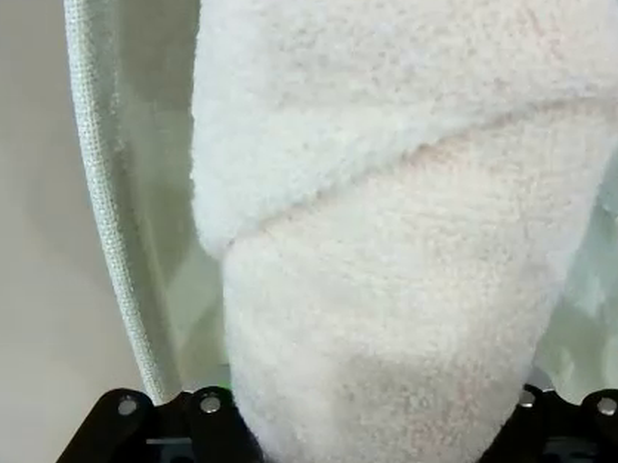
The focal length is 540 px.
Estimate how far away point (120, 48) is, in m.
0.12
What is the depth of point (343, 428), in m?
0.09
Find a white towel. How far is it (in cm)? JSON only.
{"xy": [414, 71], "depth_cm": 7.0}
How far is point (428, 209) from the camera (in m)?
0.08
